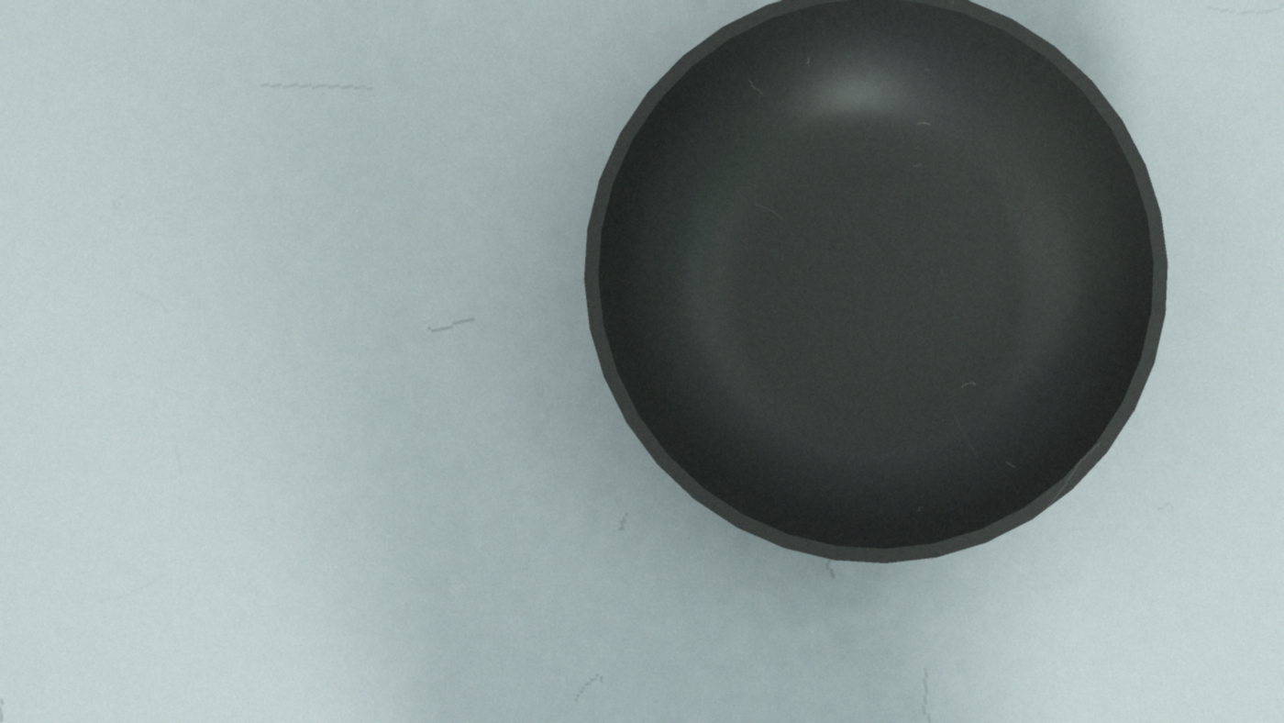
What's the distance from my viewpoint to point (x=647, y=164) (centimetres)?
63.4cm

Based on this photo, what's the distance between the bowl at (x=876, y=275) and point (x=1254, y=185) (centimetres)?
8.6cm

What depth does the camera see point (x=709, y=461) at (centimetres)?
62.8cm

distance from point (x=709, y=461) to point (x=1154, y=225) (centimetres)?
10.5cm

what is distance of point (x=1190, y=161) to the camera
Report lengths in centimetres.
65.3cm

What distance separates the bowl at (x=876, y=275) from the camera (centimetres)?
64.8cm

